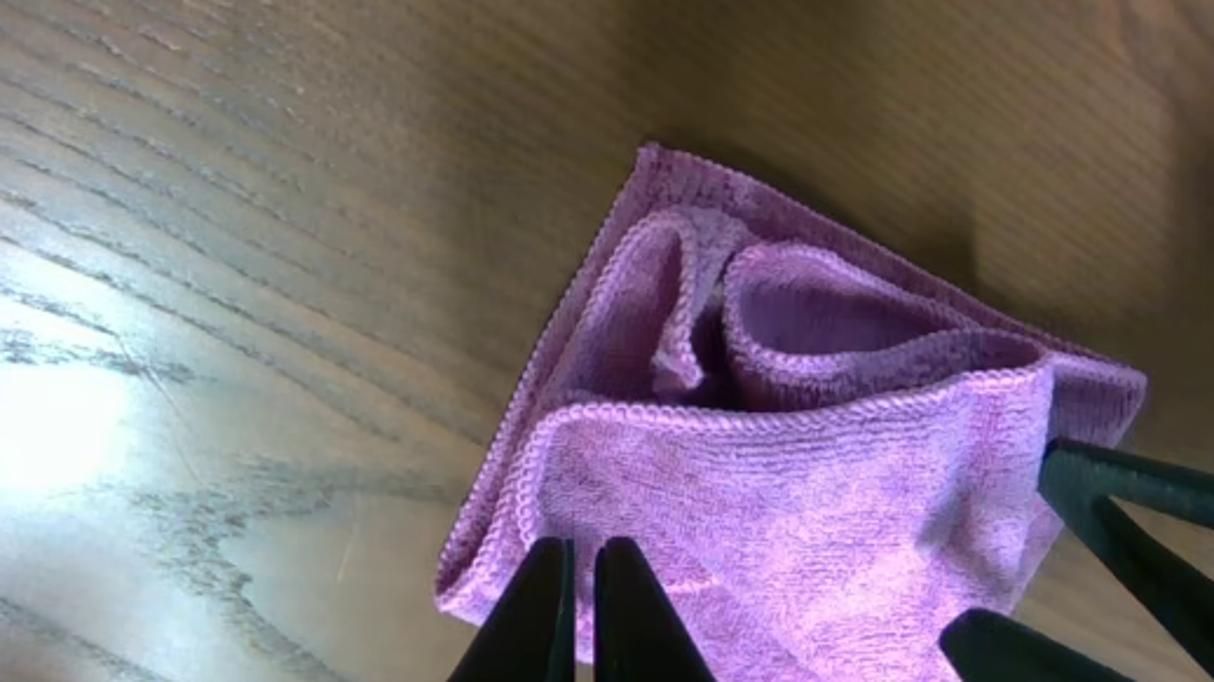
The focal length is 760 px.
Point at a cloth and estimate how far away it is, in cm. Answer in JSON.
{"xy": [786, 413], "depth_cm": 16.5}
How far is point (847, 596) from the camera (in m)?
0.186
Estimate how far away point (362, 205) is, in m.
0.168
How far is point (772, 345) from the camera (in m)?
0.173
